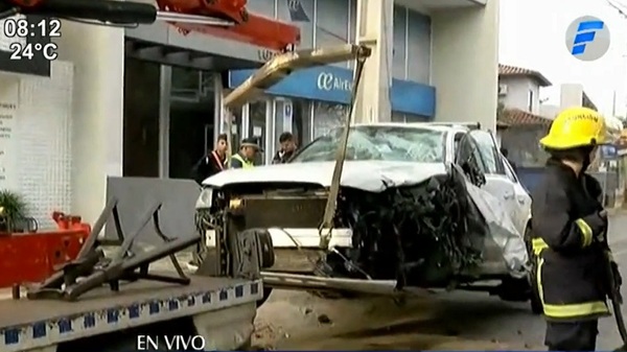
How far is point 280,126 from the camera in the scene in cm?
2081

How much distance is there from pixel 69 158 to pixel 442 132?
6.87 metres

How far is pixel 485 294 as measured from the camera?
1252 cm

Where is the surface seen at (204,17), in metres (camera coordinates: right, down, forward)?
(-0.82, -1.20, 7.54)

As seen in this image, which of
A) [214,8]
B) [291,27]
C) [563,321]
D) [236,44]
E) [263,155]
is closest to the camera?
[563,321]

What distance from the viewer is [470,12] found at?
28891 mm

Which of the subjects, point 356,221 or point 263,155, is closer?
point 356,221

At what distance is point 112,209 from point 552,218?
2.70 meters

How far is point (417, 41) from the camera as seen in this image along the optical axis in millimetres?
28125

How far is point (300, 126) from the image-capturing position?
2162 cm

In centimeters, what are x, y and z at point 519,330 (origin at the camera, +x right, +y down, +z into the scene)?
(199, 149, 962)

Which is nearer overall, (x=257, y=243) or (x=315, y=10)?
(x=257, y=243)

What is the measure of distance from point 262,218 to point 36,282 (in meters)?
2.66

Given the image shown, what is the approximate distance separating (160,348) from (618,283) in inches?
94.9

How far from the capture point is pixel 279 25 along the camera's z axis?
9680mm

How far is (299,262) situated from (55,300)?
9.96 feet

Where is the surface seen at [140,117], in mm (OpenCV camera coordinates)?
(-3034, -1027, 17531)

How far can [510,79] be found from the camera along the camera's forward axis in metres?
61.0

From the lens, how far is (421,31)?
28.4 meters

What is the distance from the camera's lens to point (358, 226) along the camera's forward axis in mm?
8055

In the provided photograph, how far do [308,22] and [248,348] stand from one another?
1611 cm

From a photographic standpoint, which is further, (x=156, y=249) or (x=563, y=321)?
(x=156, y=249)

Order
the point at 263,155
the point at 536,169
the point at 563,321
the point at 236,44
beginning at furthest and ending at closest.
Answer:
the point at 536,169
the point at 263,155
the point at 236,44
the point at 563,321
